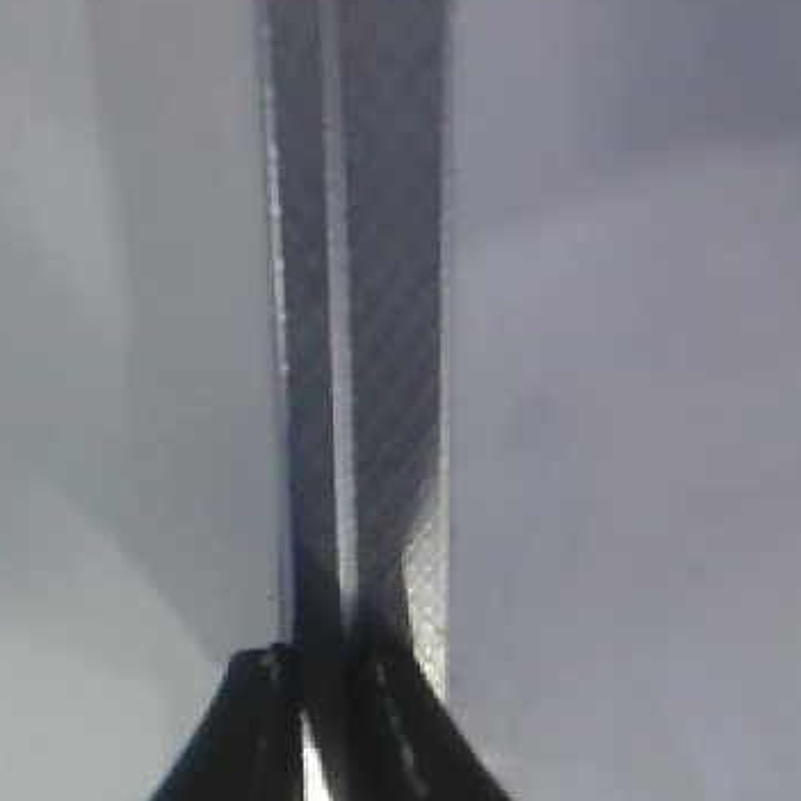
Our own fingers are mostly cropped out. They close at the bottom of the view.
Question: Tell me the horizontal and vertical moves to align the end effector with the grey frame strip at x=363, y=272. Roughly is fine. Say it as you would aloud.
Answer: three millimetres right, fifty-four millimetres up

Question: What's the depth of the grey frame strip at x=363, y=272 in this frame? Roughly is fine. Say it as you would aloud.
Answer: one hundred millimetres

